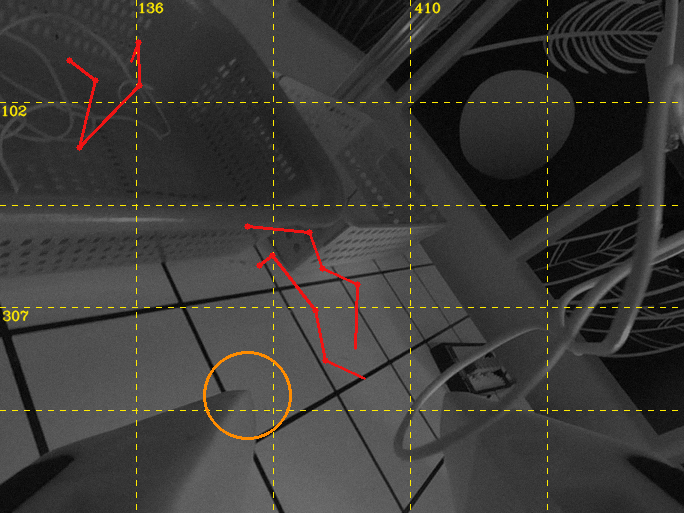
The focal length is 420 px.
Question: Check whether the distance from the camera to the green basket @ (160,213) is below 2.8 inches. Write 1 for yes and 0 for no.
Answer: 0

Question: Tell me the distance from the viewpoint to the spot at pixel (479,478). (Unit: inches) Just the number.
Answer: 2.8

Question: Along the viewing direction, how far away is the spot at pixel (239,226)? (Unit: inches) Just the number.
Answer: 8.6

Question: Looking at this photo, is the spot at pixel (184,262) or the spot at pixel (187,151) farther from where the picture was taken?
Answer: spot at pixel (187,151)

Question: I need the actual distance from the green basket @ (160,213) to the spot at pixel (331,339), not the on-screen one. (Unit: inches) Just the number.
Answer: 9.2

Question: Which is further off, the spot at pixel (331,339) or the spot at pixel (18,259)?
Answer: spot at pixel (331,339)

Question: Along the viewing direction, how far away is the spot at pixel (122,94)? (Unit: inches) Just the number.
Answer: 14.1

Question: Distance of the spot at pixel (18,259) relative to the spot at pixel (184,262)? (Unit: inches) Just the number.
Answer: 4.9

